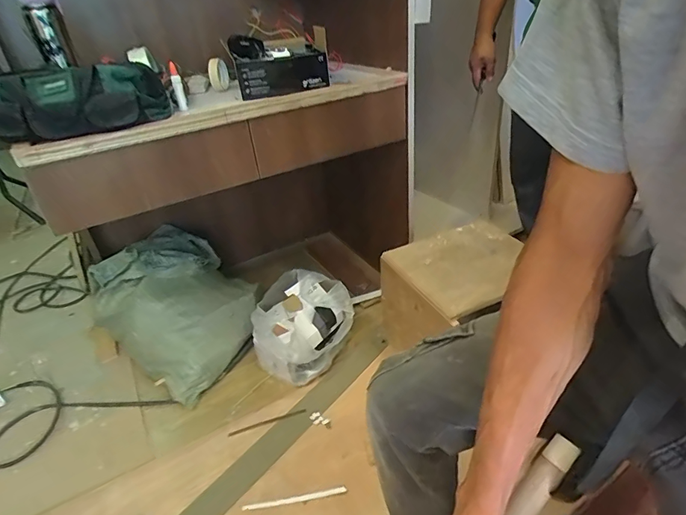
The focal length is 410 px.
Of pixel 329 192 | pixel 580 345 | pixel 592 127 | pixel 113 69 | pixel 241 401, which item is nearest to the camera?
pixel 592 127

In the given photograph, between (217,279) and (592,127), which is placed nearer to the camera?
(592,127)

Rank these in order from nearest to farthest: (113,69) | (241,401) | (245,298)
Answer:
1. (113,69)
2. (241,401)
3. (245,298)

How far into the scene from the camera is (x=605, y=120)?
25.6cm

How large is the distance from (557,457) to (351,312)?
83.2cm

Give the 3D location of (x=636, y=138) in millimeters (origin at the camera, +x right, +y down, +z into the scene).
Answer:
(174, -70, 244)

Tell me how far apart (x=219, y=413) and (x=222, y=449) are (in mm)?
137

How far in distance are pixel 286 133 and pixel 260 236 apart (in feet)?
2.818

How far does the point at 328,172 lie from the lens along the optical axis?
1.937 meters

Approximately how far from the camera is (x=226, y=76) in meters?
1.180

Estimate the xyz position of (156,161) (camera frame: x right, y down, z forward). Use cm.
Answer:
(-39.7, -20.4, 87.6)

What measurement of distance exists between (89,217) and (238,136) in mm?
364

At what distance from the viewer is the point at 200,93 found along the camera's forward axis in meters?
1.140

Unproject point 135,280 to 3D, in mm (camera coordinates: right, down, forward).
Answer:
(-641, 71, 1272)

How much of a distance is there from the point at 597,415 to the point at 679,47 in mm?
349

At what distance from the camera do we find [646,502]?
52.6 centimetres

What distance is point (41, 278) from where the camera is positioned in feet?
5.510

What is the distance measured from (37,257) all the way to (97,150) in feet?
4.305

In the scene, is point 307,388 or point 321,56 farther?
point 307,388

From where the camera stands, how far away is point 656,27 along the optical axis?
206 mm

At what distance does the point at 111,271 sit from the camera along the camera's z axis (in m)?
1.219

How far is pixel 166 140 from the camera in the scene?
2.839 feet

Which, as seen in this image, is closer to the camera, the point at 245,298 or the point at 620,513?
the point at 620,513
